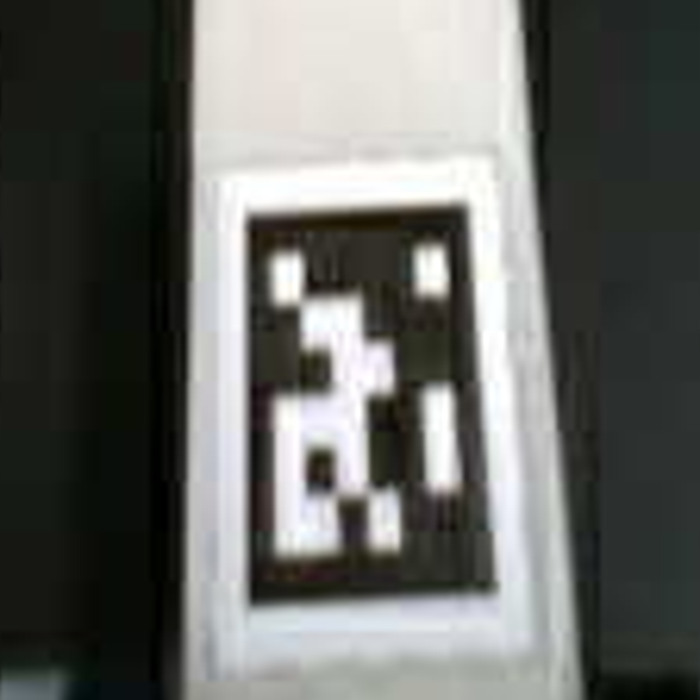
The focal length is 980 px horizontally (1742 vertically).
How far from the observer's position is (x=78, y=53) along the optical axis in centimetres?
12.3

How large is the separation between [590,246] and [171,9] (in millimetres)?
55

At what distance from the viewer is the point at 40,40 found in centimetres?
12.4

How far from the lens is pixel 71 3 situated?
125 millimetres

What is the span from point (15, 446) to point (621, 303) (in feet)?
0.229

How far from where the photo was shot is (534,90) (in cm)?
12.2

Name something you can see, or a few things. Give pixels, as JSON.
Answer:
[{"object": "white leg", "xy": [365, 221]}]

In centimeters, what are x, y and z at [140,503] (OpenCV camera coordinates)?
(-2.3, 1.0, 10.9)

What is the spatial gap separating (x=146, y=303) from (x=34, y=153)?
1.9cm

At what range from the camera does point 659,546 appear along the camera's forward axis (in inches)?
4.30

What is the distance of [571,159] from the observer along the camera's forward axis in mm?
120

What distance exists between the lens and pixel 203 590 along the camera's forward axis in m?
0.071

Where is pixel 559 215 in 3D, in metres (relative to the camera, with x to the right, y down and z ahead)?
(0.025, -0.009, 0.119)

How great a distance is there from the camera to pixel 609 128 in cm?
12.1

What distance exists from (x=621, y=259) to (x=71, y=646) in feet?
0.220
